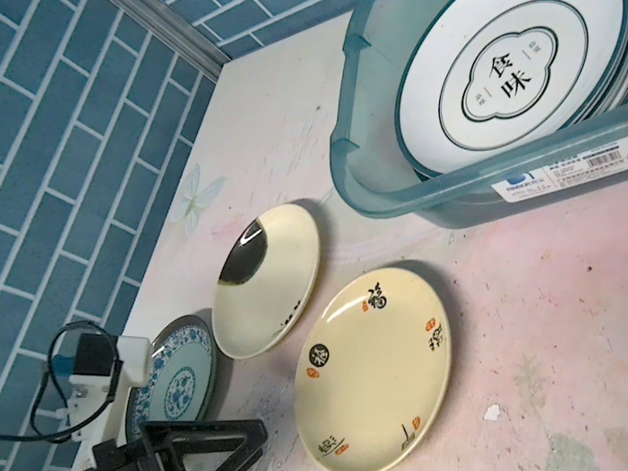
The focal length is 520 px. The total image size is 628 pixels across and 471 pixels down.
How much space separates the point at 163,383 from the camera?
0.61m

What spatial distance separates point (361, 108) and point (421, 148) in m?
0.06

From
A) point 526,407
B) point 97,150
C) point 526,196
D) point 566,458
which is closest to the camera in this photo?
point 566,458

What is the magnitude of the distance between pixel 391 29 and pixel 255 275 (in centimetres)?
25.9

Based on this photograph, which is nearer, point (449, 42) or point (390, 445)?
point (390, 445)

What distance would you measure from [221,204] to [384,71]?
12.39 inches

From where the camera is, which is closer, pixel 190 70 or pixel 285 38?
pixel 285 38

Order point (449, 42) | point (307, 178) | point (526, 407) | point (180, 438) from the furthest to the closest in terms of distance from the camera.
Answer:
point (307, 178), point (449, 42), point (180, 438), point (526, 407)

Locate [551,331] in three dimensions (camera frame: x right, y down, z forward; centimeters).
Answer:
(15.3, 5.7, 30.7)

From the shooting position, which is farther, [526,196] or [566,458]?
[526,196]

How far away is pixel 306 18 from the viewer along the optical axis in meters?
0.75

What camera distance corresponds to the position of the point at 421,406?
0.35 m

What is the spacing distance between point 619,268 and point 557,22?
0.17 metres

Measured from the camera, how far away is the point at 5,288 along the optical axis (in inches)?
28.68

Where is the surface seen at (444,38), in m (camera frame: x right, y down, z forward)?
(0.109, -0.147, 0.429)

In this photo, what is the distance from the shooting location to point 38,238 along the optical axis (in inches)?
29.69

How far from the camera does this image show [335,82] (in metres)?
0.62

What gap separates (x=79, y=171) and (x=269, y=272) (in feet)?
1.21

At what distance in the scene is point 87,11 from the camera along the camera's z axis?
808 mm

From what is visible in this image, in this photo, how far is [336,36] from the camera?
0.66 m

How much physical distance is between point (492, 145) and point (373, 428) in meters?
0.21

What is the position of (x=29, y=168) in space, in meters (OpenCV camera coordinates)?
(-0.340, -0.070, 0.754)

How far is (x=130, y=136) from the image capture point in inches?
32.77
